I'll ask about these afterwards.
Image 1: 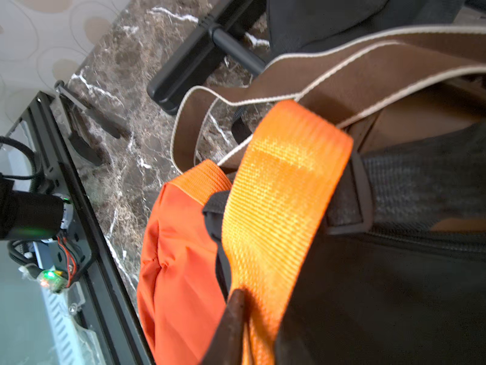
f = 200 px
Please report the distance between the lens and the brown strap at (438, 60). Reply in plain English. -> The depth is 10.6 cm.
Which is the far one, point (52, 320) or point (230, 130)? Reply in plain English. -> Point (52, 320) is further.
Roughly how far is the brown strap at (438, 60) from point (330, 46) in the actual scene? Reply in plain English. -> It comes to 9.7 cm.
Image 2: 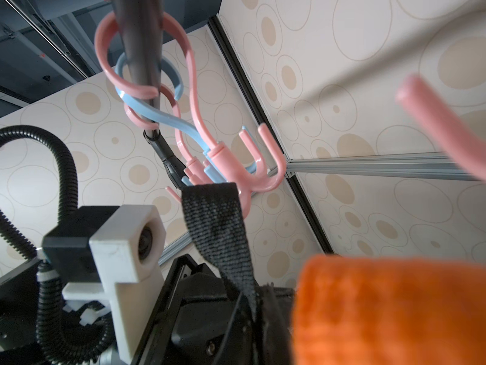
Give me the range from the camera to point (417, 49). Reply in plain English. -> 26.4 cm from the camera.
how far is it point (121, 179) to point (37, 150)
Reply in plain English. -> Somewhere around 20.3 cm.
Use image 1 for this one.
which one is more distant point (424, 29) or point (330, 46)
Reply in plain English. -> I'd go with point (330, 46).
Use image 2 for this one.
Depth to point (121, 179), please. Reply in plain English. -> 63.8 cm or so.
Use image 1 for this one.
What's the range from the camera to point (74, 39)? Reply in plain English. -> Somewhere near 45.6 cm.
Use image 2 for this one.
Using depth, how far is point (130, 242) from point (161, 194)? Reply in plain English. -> Somewhere around 61.1 cm.
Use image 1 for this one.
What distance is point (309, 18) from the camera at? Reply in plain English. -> 18.6 cm.
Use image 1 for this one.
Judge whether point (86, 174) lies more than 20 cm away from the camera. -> yep
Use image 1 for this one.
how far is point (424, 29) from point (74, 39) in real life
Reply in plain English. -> It's about 60.8 cm.
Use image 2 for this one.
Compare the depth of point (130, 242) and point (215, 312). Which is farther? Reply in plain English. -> That's point (215, 312).
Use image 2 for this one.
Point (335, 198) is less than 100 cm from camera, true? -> yep
